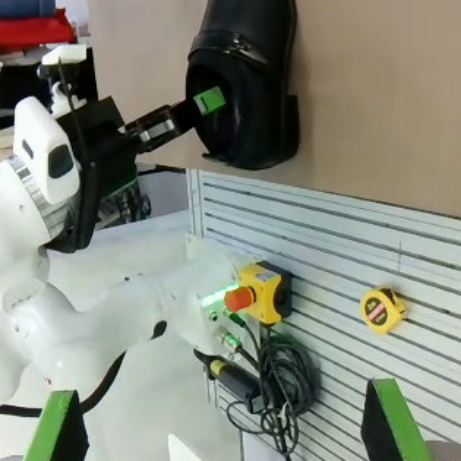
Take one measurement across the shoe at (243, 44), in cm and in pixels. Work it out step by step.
Actual size ~ 10.2 cm
Edges: (191, 46), (291, 44)
Size in the image = sqrt((291 - 191)**2 + (46 - 44)**2) = 100 px
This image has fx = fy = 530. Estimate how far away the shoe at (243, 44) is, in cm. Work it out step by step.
Depth = focal length * actual size / size in the image = 530 * 10.2 / 100 = 54.1 cm
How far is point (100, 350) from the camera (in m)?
0.815
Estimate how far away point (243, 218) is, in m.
0.935
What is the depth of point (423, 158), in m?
0.438
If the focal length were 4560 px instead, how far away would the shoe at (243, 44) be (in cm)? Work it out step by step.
Depth = focal length * actual size / size in the image = 4560 * 10.2 / 100 = 465.1 cm
